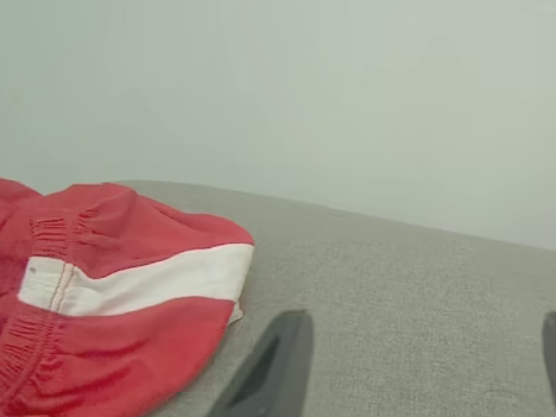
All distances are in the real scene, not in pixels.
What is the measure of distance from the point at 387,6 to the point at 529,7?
145 mm

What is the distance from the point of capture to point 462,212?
2.184 feet

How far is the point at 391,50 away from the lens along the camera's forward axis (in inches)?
25.01

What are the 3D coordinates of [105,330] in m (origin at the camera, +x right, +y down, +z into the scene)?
(-0.079, 0.057, 0.282)

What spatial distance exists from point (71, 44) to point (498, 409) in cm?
62.9

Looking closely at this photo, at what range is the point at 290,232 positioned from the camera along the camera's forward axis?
447mm

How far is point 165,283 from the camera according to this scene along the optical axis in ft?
0.990

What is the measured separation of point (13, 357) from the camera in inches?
10.31

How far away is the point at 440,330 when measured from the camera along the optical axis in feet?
1.058

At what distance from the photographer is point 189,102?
2.330 ft

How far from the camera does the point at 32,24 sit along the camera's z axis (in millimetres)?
729

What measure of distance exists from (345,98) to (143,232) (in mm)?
374

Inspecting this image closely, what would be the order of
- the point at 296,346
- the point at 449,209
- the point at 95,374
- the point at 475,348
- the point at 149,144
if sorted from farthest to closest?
1. the point at 149,144
2. the point at 449,209
3. the point at 475,348
4. the point at 95,374
5. the point at 296,346

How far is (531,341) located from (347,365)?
11.7 centimetres

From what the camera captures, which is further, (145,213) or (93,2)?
(93,2)

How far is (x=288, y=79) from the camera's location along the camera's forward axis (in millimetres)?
672

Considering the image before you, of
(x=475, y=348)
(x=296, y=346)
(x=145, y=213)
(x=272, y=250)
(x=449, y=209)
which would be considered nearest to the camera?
(x=296, y=346)

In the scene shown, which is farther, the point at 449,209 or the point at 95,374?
the point at 449,209

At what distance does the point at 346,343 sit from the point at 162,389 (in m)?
0.100

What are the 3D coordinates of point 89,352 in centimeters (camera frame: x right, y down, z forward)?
(-8.5, 6.6, 27.9)

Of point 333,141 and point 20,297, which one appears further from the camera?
point 333,141

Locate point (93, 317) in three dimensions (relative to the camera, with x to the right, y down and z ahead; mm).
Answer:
(-85, 52, 289)
